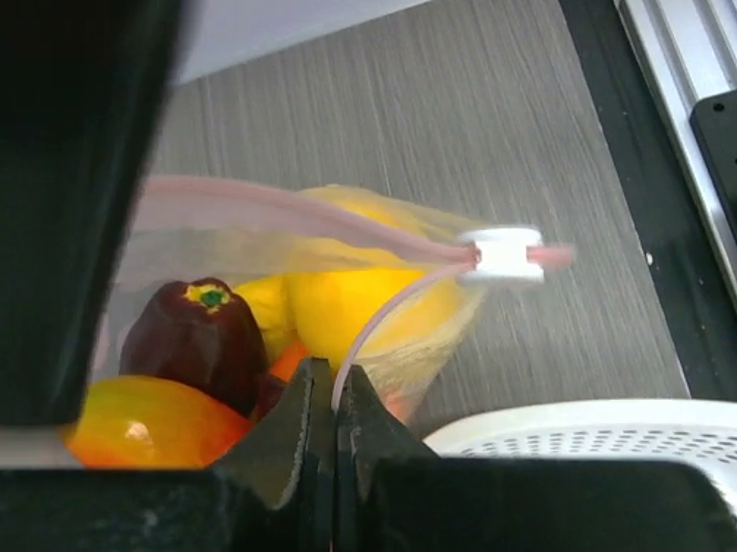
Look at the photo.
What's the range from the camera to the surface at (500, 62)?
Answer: roughly 44.2 centimetres
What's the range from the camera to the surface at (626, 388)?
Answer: roughly 35.4 centimetres
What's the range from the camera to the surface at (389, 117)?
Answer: roughly 44.9 centimetres
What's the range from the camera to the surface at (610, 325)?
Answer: roughly 36.7 centimetres
